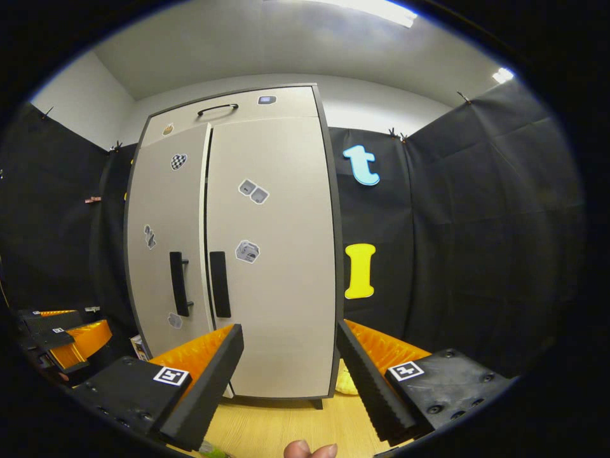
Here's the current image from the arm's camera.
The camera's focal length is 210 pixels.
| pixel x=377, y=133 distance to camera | 44.1 inches |
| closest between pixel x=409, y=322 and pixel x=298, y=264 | pixel x=298, y=264 |
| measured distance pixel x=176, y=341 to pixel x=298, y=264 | 13.6 inches |
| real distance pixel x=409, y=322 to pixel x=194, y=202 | 50.4 inches |
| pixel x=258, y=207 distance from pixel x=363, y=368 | 13.4 inches |
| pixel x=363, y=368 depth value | 3.0 inches |
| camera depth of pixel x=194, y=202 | 13.9 inches |
